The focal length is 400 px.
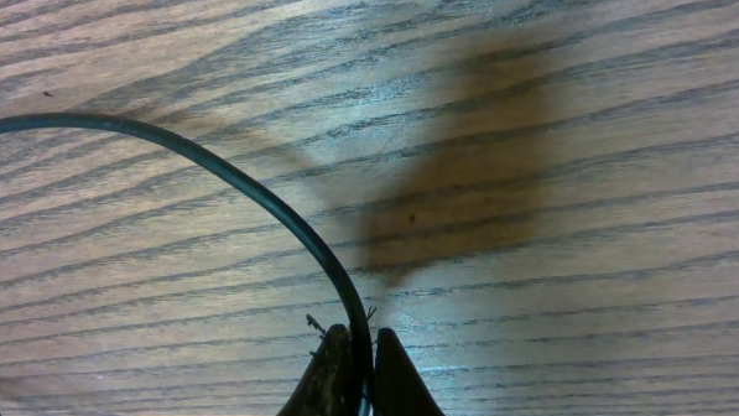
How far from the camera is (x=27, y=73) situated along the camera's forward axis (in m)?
0.111

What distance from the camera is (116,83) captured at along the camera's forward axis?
0.107m

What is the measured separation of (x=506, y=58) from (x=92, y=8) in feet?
0.343

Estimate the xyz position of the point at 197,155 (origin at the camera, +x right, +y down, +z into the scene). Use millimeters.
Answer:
(-47, -14, 109)

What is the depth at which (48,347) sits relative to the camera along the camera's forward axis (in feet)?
0.477

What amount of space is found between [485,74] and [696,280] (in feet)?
0.241

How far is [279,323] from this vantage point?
0.125 m

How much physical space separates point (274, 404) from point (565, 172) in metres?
0.116

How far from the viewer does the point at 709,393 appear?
0.355 ft

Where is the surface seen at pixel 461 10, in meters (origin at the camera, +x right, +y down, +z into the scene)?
(0.020, -0.044, 0.088)

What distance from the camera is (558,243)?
10.1cm

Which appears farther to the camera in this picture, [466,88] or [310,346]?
[310,346]

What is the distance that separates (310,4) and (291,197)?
0.159 feet

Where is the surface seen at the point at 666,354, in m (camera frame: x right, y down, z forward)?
(0.079, 0.039, 0.107)

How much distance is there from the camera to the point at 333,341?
82 millimetres

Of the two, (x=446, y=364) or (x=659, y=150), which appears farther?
(x=446, y=364)

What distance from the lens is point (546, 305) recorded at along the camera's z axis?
0.353 feet

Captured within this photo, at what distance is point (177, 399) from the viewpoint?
0.143 meters

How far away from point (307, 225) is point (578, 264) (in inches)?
2.78

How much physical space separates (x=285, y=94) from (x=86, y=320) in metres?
0.108

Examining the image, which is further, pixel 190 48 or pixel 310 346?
pixel 310 346
